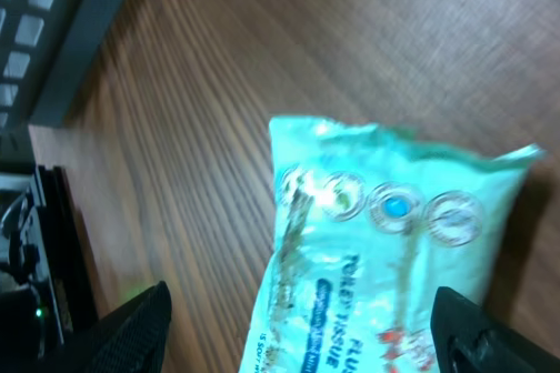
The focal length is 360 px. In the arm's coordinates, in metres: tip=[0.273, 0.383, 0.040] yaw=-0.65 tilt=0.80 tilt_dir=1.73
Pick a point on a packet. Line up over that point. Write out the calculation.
Packet: at (393, 251)
Where the gripper would land: (337, 291)
Gap right in the picture ≈ 0.018 m
Gap up in the picture ≈ 0.013 m
Picture right, in the arm's axes = (cos(yaw), sin(yaw)) = (cos(-0.65), sin(-0.65)) = (0.796, -0.605)
Picture up, in the arm's axes = (-sin(yaw), cos(yaw)) = (0.605, 0.796)
Move = gap right * picture right + gap up * picture up = 0.018 * (0.796, -0.605) + 0.013 * (0.605, 0.796) = (0.022, -0.001) m
Goal = tip + move = (0.273, 0.383) + (0.022, -0.001) = (0.295, 0.382) m
Distance to move = sqrt(0.022^2 + (-0.001)^2) = 0.022 m
Lined up already (within 0.02 m)? 0.022 >= 0.02, so no
